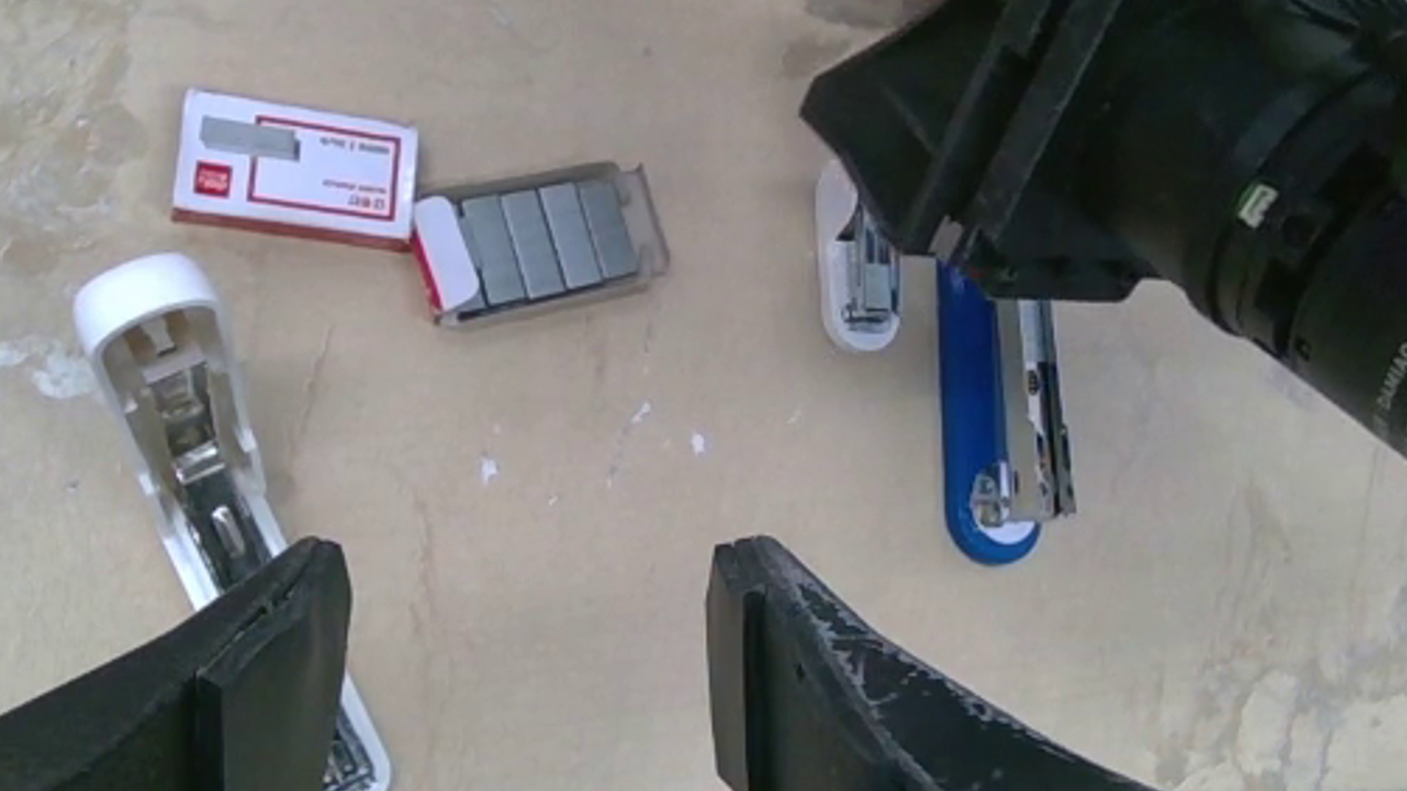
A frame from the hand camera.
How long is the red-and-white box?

~67 millimetres.

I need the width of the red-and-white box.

~37 millimetres.

